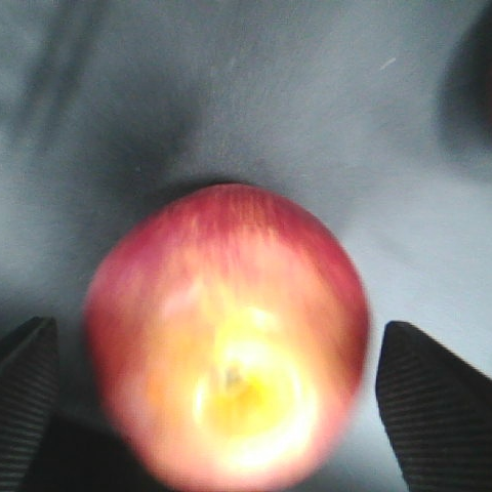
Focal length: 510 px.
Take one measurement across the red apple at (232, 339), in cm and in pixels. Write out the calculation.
Actual size ≈ 7.3 cm
Edge pixels: (95, 369), (367, 310)
Size in the image = √((367 - 95)² + (369 - 310)²) = 278 px
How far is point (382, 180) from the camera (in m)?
0.181
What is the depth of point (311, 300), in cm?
12.5
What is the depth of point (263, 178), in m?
0.179
